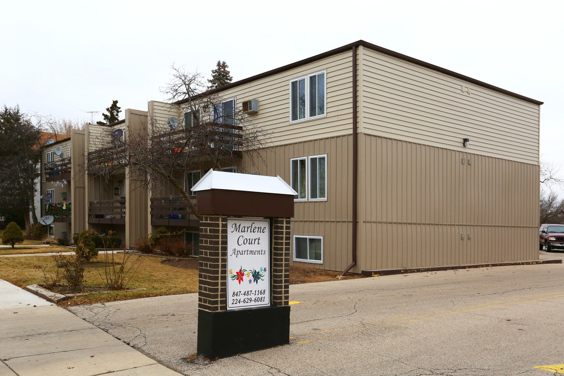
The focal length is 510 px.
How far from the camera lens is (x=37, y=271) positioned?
14.1 m

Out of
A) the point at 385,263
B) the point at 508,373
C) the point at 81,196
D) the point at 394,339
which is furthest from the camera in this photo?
the point at 81,196

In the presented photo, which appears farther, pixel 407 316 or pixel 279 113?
pixel 279 113

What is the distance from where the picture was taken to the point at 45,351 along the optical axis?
656 cm

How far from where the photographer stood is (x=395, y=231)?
16.7 metres

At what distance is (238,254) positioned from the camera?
666 centimetres

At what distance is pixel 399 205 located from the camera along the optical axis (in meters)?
16.9

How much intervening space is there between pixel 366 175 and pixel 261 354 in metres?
10.1

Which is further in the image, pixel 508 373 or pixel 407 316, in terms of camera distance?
pixel 407 316

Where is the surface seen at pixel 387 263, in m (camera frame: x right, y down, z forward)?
(3.37, 2.42, 16.38)

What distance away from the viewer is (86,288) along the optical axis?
11289 millimetres

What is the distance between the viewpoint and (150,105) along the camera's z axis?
874 inches

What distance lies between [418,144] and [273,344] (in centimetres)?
1235

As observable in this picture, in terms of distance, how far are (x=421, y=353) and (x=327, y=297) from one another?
4700 mm

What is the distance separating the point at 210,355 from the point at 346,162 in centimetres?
1066

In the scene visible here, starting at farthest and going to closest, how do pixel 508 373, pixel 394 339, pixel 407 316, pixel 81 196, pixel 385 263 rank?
1. pixel 81 196
2. pixel 385 263
3. pixel 407 316
4. pixel 394 339
5. pixel 508 373

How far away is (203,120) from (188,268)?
5111mm

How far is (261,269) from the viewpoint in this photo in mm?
6891

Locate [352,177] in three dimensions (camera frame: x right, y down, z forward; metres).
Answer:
(2.18, -0.33, 15.80)

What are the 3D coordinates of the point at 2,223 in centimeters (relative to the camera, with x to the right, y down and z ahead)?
(-2325, 297, 4266)

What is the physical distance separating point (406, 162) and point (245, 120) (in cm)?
633

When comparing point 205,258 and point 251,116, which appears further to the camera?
point 251,116

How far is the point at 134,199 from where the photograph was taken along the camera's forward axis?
941 inches
